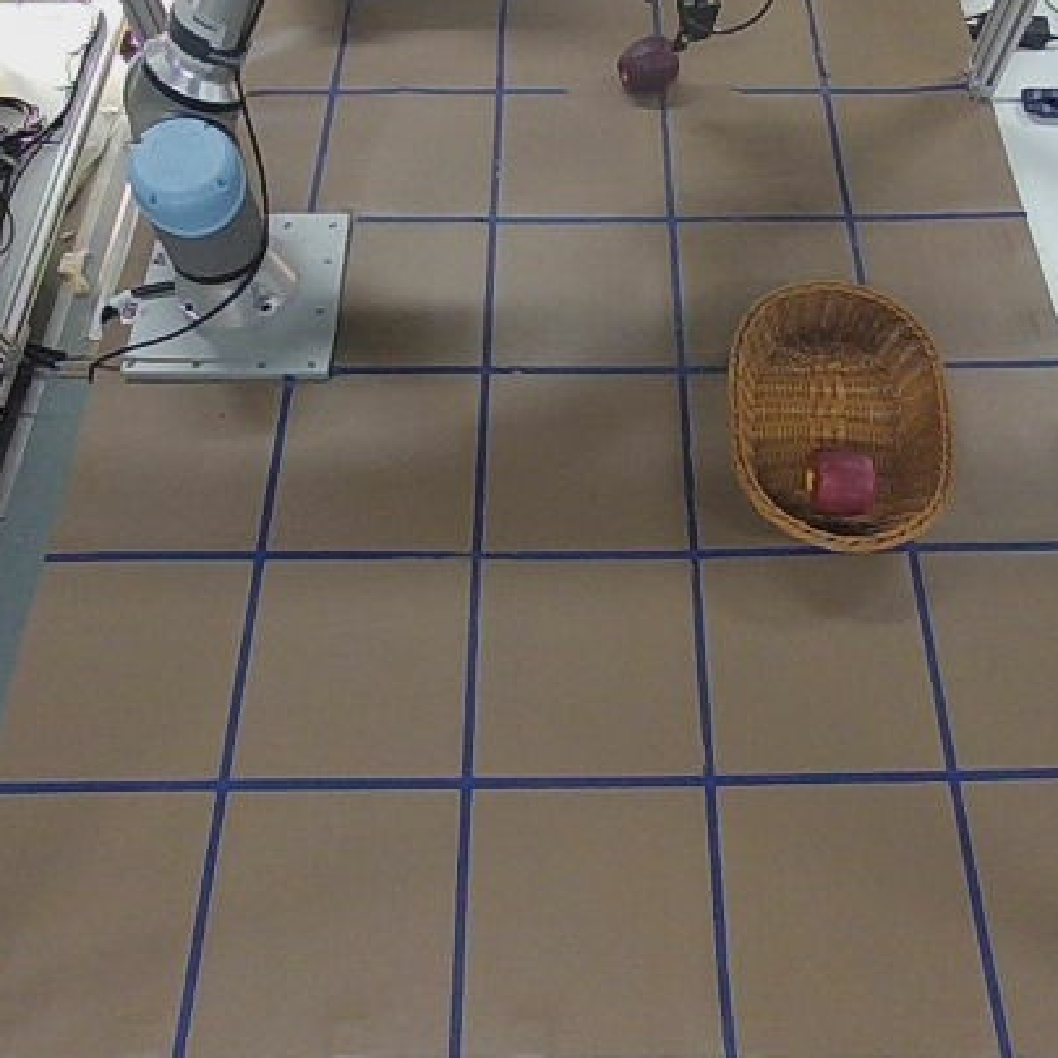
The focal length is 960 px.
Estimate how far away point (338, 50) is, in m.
1.46
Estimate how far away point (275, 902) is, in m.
0.89
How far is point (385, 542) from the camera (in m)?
1.07
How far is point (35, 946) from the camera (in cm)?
87.5
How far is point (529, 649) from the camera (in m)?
1.01
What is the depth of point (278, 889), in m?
0.90
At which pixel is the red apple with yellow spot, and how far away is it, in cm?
(839, 484), 100.8 cm
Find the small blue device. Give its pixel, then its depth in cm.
(1035, 100), 149.4 cm
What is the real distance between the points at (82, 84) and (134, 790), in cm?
198.7
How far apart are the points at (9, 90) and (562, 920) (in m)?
2.36
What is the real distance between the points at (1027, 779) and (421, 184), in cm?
102.1
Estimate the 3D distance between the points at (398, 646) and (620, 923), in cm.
34.3
